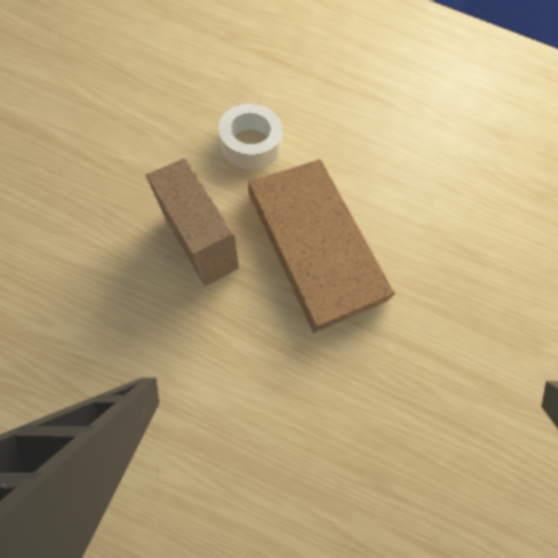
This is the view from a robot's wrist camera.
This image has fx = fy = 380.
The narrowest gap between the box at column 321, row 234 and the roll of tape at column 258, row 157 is 19 millimeters.
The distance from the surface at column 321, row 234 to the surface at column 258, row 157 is 83 millimeters.
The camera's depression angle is 69°.
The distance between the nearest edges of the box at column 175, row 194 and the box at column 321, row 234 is 30 millimeters.
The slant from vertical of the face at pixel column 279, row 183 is 90°.
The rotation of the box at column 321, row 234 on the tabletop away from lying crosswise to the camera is 67°.
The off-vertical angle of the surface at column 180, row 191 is 90°.
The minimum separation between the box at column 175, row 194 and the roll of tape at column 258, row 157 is 45 millimeters.
